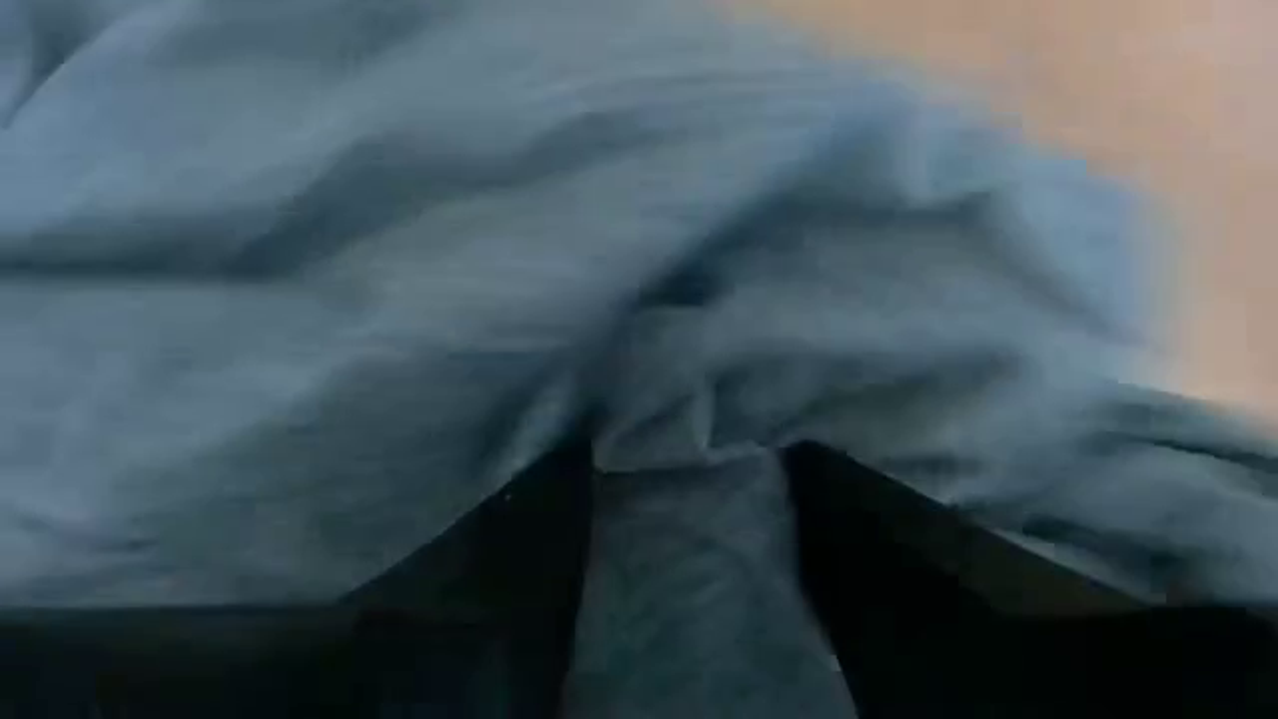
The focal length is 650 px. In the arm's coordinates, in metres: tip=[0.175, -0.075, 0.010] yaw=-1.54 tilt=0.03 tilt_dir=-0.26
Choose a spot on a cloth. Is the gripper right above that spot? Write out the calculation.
Cloth: pixel (679, 432)
Going straight down, the gripper lands at: (694, 469)
Error right in the image ≈ -0.003 m
Error up in the image ≈ 0.009 m
Image right, in the arm's axes = (cos(yaw), sin(yaw)) = (cos(-1.54), sin(-1.54)) = (0.031, -1.000)
Image up, in the arm's axes = (-sin(yaw), cos(yaw)) = (1.000, 0.031)
Move = error right * image right + error up * image up = -0.003 * (0.031, -1.000) + 0.009 * (1.000, 0.031) = (0.009, 0.003) m
Goal = tip + move = (0.175, -0.075) + (0.009, 0.003) = (0.184, -0.072) m
Length of the move = sqrt(0.009^2 + 0.003^2) = 0.009 m
Lined up (within 0.02 m)? 0.009 < 0.02, so yes
